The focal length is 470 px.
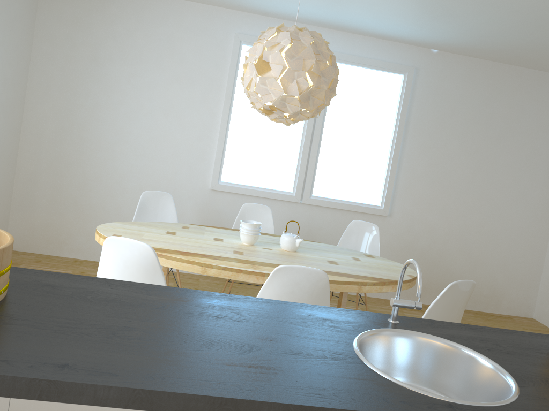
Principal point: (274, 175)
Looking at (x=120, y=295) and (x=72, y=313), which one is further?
(x=120, y=295)

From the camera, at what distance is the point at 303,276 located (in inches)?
87.1

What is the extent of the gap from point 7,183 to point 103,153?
0.90 metres

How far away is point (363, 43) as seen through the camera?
488cm

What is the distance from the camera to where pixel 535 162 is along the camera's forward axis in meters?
5.19

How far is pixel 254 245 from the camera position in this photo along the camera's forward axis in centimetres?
331

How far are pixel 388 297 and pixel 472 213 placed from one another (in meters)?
1.29

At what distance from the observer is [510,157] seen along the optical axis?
5150 millimetres

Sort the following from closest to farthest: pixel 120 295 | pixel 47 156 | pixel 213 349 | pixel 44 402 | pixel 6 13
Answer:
pixel 44 402 → pixel 213 349 → pixel 120 295 → pixel 6 13 → pixel 47 156

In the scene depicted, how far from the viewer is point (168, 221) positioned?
13.1 feet

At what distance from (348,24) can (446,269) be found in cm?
281

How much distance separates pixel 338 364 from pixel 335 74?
2.21m

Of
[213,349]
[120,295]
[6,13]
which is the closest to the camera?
[213,349]

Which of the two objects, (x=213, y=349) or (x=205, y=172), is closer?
(x=213, y=349)

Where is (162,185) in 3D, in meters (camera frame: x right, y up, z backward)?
(-1.12, -0.10, -4.77)

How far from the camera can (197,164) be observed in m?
4.79

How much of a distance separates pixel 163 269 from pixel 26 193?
90.7 inches

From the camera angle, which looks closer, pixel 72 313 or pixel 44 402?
pixel 44 402

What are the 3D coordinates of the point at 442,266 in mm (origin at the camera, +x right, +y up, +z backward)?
(1823, -994, -5164)

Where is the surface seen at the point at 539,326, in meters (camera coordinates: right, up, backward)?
(2.82, -1.61, -5.06)

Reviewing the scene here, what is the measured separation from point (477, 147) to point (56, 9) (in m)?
4.49

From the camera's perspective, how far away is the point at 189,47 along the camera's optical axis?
4697mm

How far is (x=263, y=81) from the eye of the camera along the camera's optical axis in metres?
2.86
